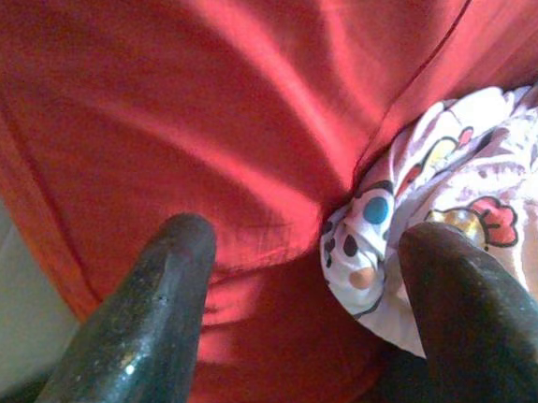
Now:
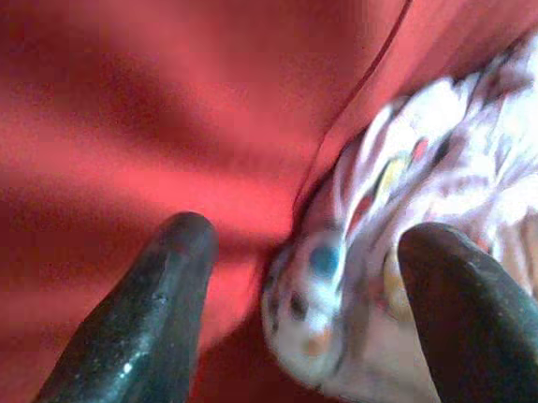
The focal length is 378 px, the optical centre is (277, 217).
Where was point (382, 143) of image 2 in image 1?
[432, 128]
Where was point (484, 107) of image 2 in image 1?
[527, 110]
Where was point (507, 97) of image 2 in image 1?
out of view
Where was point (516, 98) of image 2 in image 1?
out of view
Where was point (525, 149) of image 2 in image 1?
out of view
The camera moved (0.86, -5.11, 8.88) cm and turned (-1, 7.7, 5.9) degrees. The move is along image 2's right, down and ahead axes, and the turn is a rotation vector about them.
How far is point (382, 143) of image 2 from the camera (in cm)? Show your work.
Same point in image 1: (432, 128)
Lens distortion: small
With the camera's turn undone = (432, 128) rotated by (1, -7.7, -5.9) degrees = (366, 113)
Parallax in y = 113 − 143 = -30 px
Pixels from centre = 113 − 217 = -104 px
Depth = (focal length × move down − pixels from centre × move ahead) / parallax = (378 × (-5.11) − (-104) × 8.88) / (-30) = (-1931.58 − (-923.52)) / (-30) = -1008.06 / (-30) = 33.6 cm
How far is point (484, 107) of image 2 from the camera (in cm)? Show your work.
Same point in image 1: (527, 110)
Lens distortion: too large to triangulate
Estimated depth ≈ 41.4 cm
